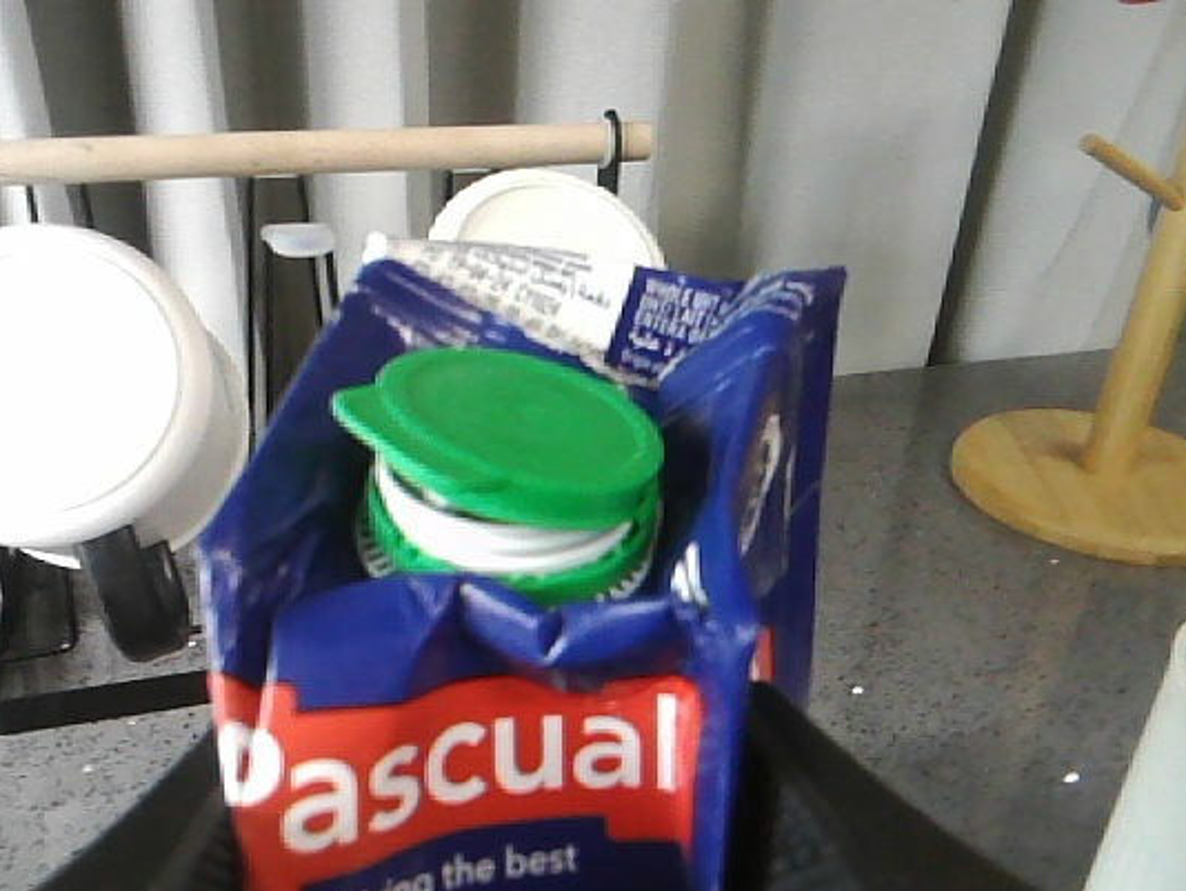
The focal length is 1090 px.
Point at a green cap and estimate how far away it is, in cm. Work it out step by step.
Pixel: (498, 427)
Endpoints: (351, 389), (653, 479)
Apparent span = √((653 - 351)² + (479 - 389)²) = 315 px
Real span ≈ 2.8 cm
Depth = focal length × real span / apparent span = 1090 × 2.8 / 315 = 9.7 cm
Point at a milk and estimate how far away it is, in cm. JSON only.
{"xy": [527, 665], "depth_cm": 8.7}
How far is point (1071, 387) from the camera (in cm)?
62.9
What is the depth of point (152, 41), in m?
0.457
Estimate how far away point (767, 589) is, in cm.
11.7
